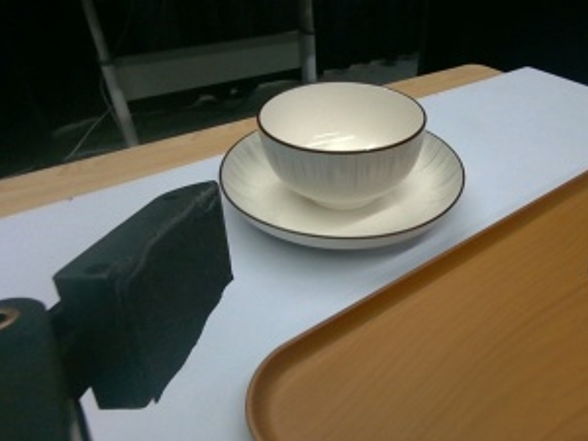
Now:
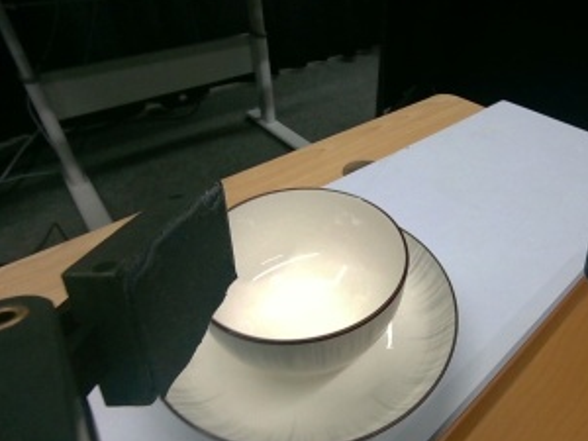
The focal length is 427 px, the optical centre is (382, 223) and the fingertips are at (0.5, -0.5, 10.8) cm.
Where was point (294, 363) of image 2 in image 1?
[335, 176]
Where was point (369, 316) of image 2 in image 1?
[390, 145]
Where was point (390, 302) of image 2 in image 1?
[408, 140]
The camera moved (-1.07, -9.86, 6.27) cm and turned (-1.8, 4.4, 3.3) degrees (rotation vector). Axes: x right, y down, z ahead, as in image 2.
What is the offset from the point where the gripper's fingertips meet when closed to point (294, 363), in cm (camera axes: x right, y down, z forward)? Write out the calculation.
Match in image 1: (335, 176)
Lens distortion: small
Without the rotation = (335, 176) rotated by (1.8, -4.4, -3.3) degrees = (298, 166)
Shift in y = 166 - 363 = -197 px
Pixels from centre = 166 - 223 = -57 px
Depth = (focal length * move down - pixels from centre * move ahead) / shift = (427 * (-9.86) - (-57) * 6.27) / (-197) = (-4210.22 - (-357.39)) / (-197) = -3852.83 / (-197) = 19.6 cm
Right of the camera = (x - centre x) * depth / focal length = (294 - 382) * 19.6 / 427 = -4.0 cm
Down from the camera = (y - centre y) * depth / focal length = (363 - 223) * 19.6 / 427 = 6.4 cm
Offset = (right, down, depth) - fingertips = (-4.0, 6.4, 19.6) - (0.5, -0.5, 10.8) = (-4.5, 6.9, 8.8) cm
Would the fingertips close on that exact spot? no
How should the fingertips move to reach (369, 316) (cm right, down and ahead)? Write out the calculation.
Match in image 1: (390, 145)
Lens distortion: small
Without the rotation = (390, 145) rotated by (1.8, -4.4, -3.3) degrees = (352, 132)
Shift in y = 132 - 316 = -184 px
Pixels from centre = 132 - 223 = -91 px
Depth = (focal length * move down - pixels from centre * move ahead) / shift = (427 * (-9.86) - (-91) * 6.27) / (-184) = (-4210.22 - (-570.57)) / (-184) = -3639.65 / (-184) = 19.8 cm
Right of the camera = (x - centre x) * depth / focal length = (369 - 382) * 19.8 / 427 = -0.6 cm
Down from the camera = (y - centre y) * depth / focal length = (316 - 223) * 19.8 / 427 = 4.3 cm
Offset = (right, down, depth) - fingertips = (-0.6, 4.3, 19.8) - (0.5, -0.5, 10.8) = (-1.1, 4.8, 9.0) cm
Would the fingertips close on that exact spot? no
